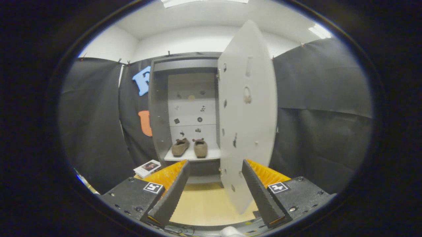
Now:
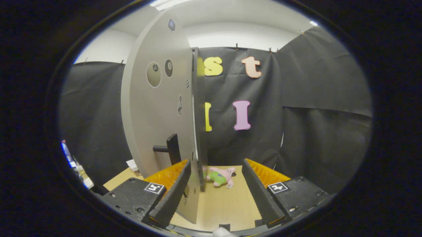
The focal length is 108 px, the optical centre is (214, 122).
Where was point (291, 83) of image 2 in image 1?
[286, 88]
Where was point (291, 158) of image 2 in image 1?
[288, 151]
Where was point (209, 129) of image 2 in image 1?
hidden
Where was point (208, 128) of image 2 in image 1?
hidden
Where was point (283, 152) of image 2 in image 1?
[279, 147]
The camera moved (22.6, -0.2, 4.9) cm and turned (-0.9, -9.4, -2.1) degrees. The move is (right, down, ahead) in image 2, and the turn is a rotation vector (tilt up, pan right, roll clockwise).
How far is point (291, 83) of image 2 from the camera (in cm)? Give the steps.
Match in image 1: (286, 88)
Lens distortion: too large to triangulate
Depth by eye ≈ 69.7 cm
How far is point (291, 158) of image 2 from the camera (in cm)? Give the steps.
Match in image 1: (288, 151)
Lens distortion: too large to triangulate
Depth by eye ≈ 77.1 cm
